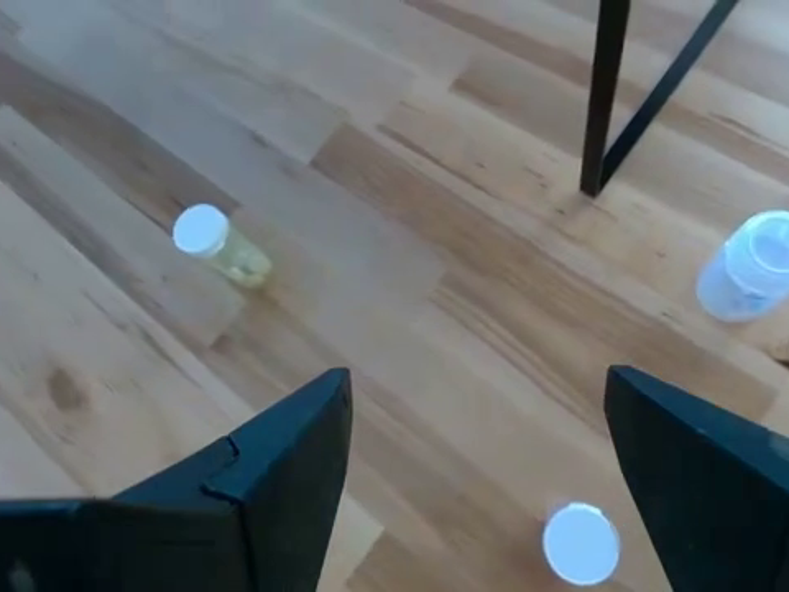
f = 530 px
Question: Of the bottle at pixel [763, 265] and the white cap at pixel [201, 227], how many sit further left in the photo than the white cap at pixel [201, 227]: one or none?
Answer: None

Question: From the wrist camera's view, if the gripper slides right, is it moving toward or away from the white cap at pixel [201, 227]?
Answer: Away from

